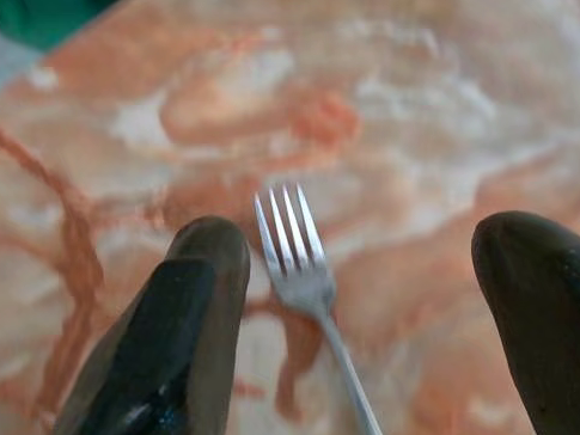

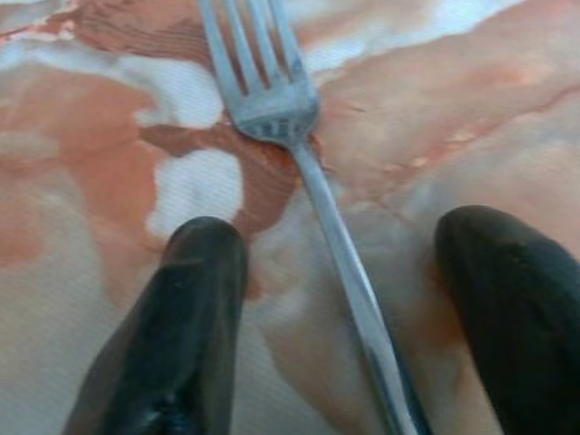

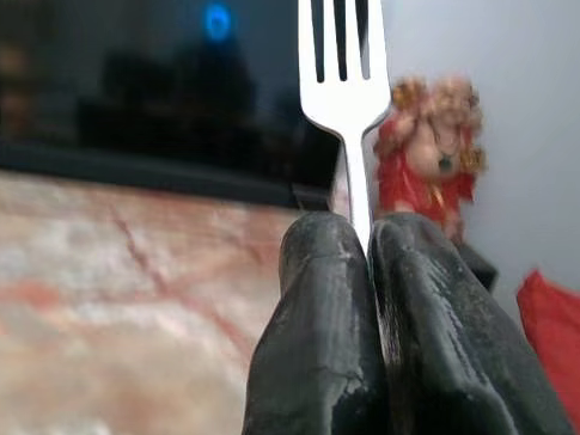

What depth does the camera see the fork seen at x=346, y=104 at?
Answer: 12 centimeters
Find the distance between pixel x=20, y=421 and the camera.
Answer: 29 centimeters
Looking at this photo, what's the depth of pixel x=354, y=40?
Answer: 13 centimeters
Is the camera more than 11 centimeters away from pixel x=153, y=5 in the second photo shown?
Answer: yes
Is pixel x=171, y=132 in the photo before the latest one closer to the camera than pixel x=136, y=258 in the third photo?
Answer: yes
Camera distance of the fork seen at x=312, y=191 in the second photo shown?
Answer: 11 centimeters
